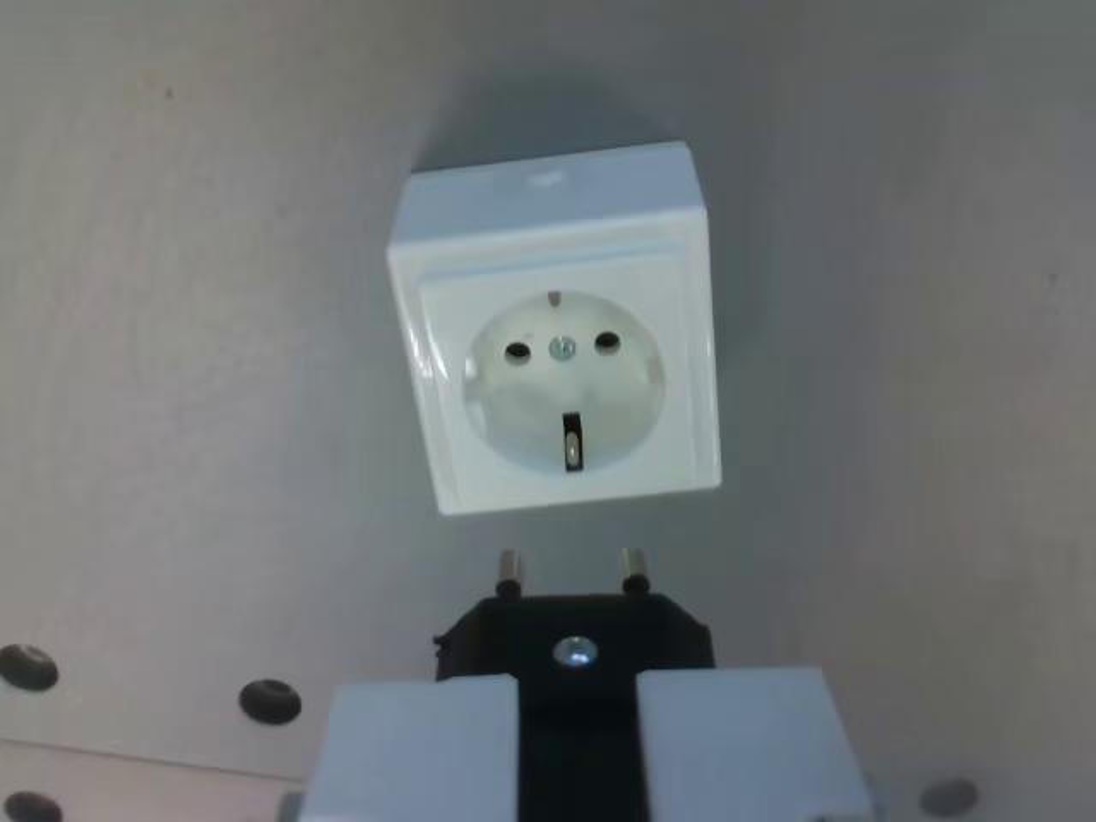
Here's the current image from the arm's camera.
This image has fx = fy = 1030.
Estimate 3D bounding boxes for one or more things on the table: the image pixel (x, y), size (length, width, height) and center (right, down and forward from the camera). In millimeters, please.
- white power socket: [555, 314], [61, 58, 52], [3, -20, 221] mm

